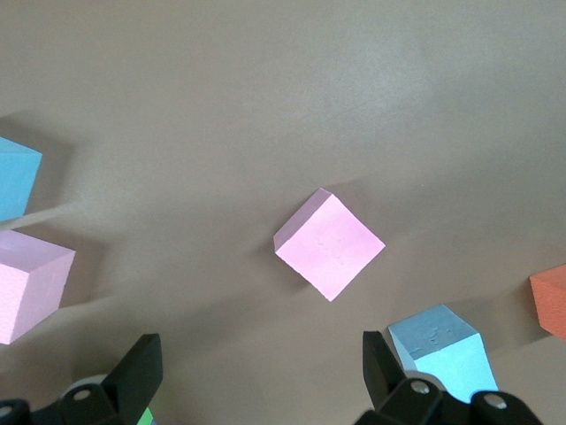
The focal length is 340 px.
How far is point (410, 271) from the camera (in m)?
0.334
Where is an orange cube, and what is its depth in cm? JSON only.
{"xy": [552, 302], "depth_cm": 32.3}
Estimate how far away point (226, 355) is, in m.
0.336
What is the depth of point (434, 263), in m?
0.335
